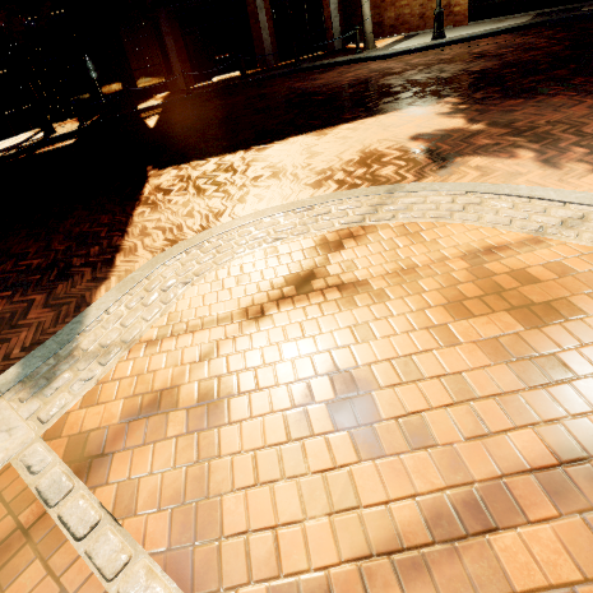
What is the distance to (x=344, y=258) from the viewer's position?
380cm

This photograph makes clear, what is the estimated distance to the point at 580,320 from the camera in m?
2.65

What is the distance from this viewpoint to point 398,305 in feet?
9.92

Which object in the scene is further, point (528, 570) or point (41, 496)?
point (41, 496)

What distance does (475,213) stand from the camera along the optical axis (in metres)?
4.02

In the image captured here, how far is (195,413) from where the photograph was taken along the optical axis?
2491 mm

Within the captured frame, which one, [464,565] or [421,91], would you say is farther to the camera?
[421,91]

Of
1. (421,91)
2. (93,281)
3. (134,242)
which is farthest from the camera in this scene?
(421,91)

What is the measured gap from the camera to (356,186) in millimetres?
5169

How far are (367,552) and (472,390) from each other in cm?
100

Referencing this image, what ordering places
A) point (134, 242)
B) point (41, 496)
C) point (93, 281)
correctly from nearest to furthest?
point (41, 496) → point (93, 281) → point (134, 242)

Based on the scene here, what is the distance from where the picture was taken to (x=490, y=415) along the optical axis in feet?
7.31

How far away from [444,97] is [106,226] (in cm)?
662

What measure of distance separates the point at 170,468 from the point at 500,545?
1.53 metres

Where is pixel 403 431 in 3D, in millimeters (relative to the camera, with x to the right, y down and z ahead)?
(526, 670, 2225)

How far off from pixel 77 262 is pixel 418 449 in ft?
14.3

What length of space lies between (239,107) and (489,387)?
10973 mm

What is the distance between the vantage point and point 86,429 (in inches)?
99.1

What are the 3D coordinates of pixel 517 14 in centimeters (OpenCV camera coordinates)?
(748, -970, 1396)

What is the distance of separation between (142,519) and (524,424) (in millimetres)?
1912

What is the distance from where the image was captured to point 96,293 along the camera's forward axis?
13.3 feet

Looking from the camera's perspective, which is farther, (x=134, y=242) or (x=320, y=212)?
(x=134, y=242)

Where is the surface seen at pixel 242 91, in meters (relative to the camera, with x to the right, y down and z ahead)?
(-1.91, -7.27, 13.62)
